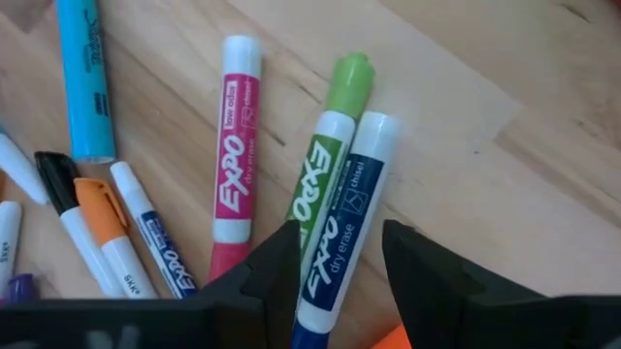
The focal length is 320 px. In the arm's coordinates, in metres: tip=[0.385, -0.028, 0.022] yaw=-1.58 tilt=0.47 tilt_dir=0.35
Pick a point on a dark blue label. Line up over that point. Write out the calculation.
Dark blue label: pixel (359, 179)
Where the gripper would land: (345, 225)
Offset right in the picture ~ 0.006 m
Offset up in the picture ~ 0.019 m
Picture right, in the arm's axes = (cos(yaw), sin(yaw)) = (cos(-1.58), sin(-1.58)) = (-0.009, -1.000)
Picture up, in the arm's axes = (-sin(yaw), cos(yaw)) = (1.000, -0.009)
Move = offset right * picture right + offset up * picture up = 0.006 * (-0.009, -1.000) + 0.019 * (1.000, -0.009) = (0.019, -0.006) m
Goal = tip + move = (0.385, -0.028) + (0.019, -0.006) = (0.404, -0.034) m
Distance to move = sqrt(0.019**2 + (-0.006)**2) = 0.01992 m
Lined up to begin with (within 0.02 m)? 0.01992 < 0.02, so yes
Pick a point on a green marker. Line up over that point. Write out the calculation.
Green marker: pixel (354, 72)
Where the gripper would land: (345, 225)
Offset right in the picture ~ 0.004 m
Offset up in the picture ~ 0.065 m
Picture right, in the arm's axes = (cos(yaw), sin(yaw)) = (cos(-1.58), sin(-1.58)) = (-0.009, -1.000)
Picture up, in the arm's axes = (-sin(yaw), cos(yaw)) = (1.000, -0.009)
Move = offset right * picture right + offset up * picture up = 0.004 * (-0.009, -1.000) + 0.065 * (1.000, -0.009) = (0.065, -0.005) m
Goal = tip + move = (0.385, -0.028) + (0.065, -0.005) = (0.450, -0.033) m
Distance to move = sqrt(0.065**2 + (-0.005)**2) = 0.065 m
Lined up to begin with (within 0.02 m)? 0.065 >= 0.02, so no
